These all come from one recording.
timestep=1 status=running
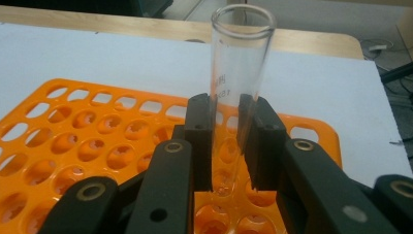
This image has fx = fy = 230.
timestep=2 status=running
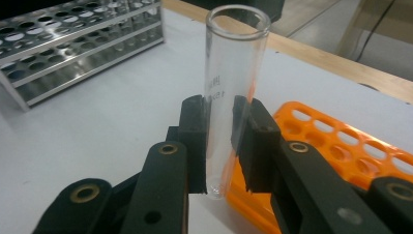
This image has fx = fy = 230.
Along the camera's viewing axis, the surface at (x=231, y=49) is 6.3cm out.
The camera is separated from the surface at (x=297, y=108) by 23.0cm.
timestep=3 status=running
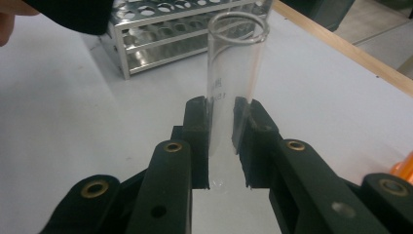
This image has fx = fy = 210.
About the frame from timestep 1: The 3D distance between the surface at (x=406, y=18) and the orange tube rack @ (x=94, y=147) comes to 203.1cm.
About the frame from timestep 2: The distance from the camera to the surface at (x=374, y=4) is 117.6cm.
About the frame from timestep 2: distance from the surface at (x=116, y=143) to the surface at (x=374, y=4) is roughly 147.8cm
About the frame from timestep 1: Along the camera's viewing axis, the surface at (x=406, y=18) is 145.8cm out.
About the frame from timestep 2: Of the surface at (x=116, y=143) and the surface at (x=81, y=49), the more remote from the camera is the surface at (x=81, y=49).
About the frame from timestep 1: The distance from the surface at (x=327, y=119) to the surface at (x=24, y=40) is 44.9cm.
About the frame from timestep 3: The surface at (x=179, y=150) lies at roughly 7.2cm from the camera.
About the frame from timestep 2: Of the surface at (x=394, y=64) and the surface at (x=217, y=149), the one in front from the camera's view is the surface at (x=217, y=149).
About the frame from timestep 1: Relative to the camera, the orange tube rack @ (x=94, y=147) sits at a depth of 15.3cm.
